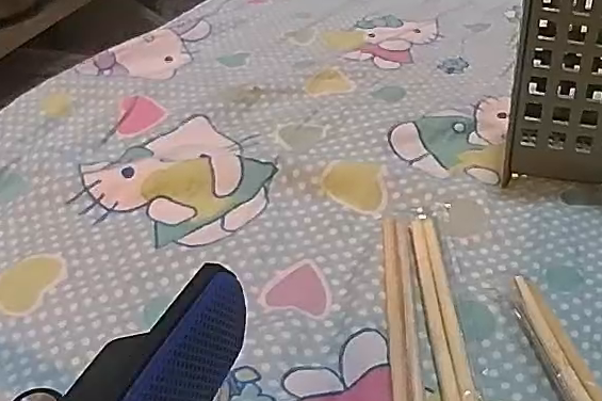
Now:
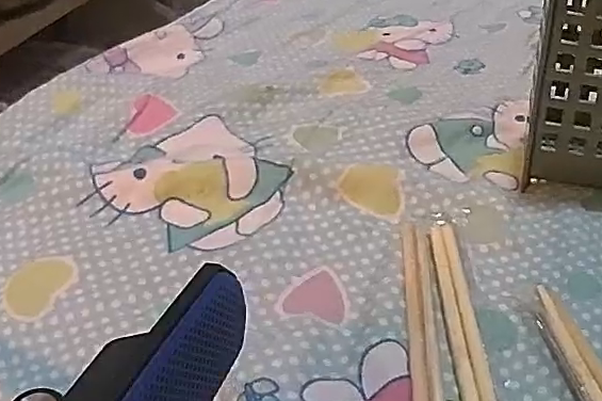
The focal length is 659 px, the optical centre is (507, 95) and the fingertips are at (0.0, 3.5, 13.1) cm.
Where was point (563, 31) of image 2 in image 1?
[540, 28]
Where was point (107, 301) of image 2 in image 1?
[94, 296]
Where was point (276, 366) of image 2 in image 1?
[258, 355]
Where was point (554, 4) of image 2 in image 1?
[531, 1]
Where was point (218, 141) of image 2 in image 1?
[205, 140]
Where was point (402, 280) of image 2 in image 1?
[383, 272]
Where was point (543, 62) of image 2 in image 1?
[522, 58]
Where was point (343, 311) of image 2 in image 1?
[325, 303]
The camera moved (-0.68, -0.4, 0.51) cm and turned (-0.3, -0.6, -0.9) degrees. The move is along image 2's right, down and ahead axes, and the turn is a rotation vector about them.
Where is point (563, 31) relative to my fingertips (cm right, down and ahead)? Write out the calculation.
Same point in image 1: (540, 28)
Lens distortion: small
With the camera's turn undone = (540, 28) rotated by (0.3, 0.6, 0.9) degrees = (548, 25)
Parallax in x = 548 - 563 = -15 px
Pixels from centre = 548 - 507 = 41 px
Depth = (focal length × move right - pixels from centre × move ahead) / parallax = (659 × (-0.68) - 41 × 0.51) / (-15) = (-448.12 - 20.91) / (-15) = -469.03 / (-15) = 31.3 cm
Right of the camera = (x - centre x) × depth / focal length = (563 - 507) × 31.3 / 659 = 2.7 cm
Down from the camera = (y - centre y) × depth / focal length = (31 - 95) × 31.3 / 659 = -3.0 cm
From the fingertips = (right, down, depth) - fingertips = (2.7, -3.0, 31.3) - (0.0, 3.5, 13.1) = (2.7, -6.5, 18.2) cm
Between the fingers? no
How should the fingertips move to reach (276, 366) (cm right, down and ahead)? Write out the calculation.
Same point in image 1: (258, 355)
Lens distortion: significant, but it mostly cancels in the depth
With the camera's turn undone = (258, 355) rotated by (0.3, 0.6, 0.9) degrees = (262, 346)
Parallax in y = 346 - 366 = -20 px
Pixels from centre = 346 - 95 = 251 px
Depth = (focal length × move down - pixels from centre × move ahead) / parallax = (659 × (-0.4) - 251 × 0.51) / (-20) = (-263.6 - 128.01) / (-20) = -391.61 / (-20) = 19.6 cm
Right of the camera ≈ -7.7 cm
Down from the camera ≈ 9.0 cm
From the fingertips = (right, down, depth) - fingertips = (-7.7, 9.0, 19.6) - (0.0, 3.5, 13.1) = (-7.7, 5.5, 6.5) cm
Between the fingers? no
